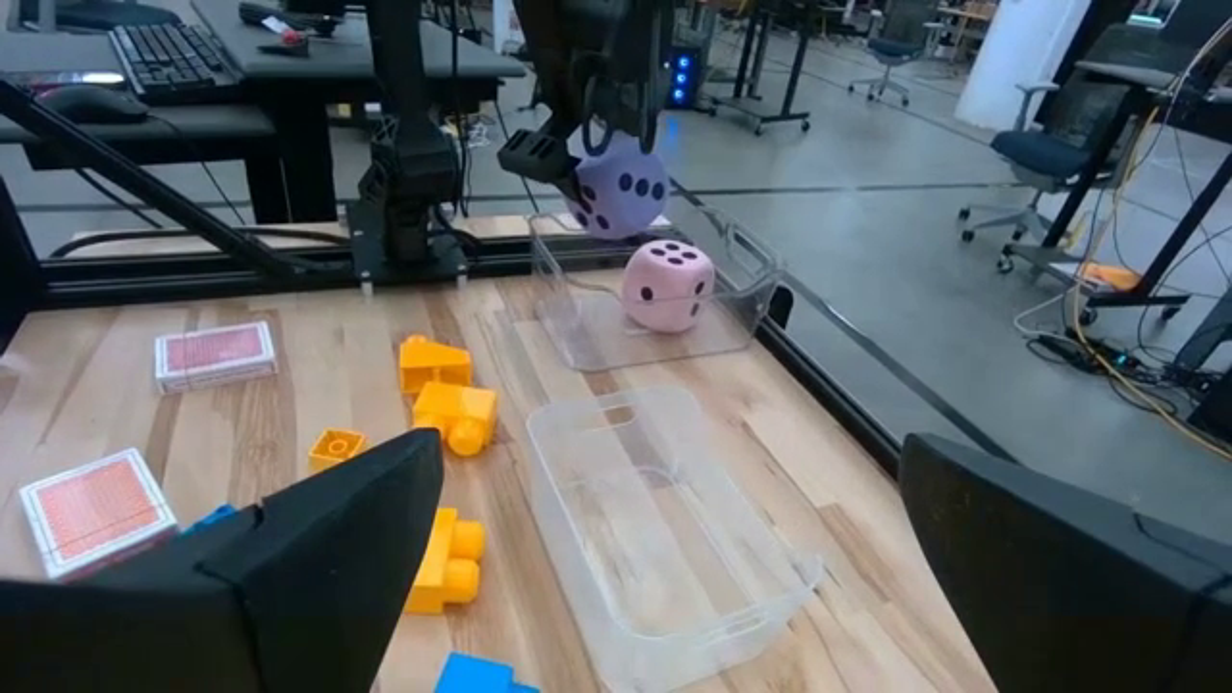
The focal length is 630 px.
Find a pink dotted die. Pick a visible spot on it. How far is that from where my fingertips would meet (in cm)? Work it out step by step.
Where the fingertips would meet: at (676, 457), depth ≈ 10.9 cm
Pink dotted die: at (668, 282), depth ≈ 68.5 cm
Forward = object depth - fingertip depth = 68.5 - 10.9 = 57.6 cm
Right of the fingertips ≈ 4.7 cm
Down from the fingertips ≈ -9.3 cm
Distance = √(forward² + right² + down²) = √(57.6² + 4.7² + (-9.3)²) = 58.5 cm
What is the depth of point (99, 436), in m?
0.491
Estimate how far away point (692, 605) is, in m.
0.438
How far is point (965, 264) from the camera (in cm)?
336.2
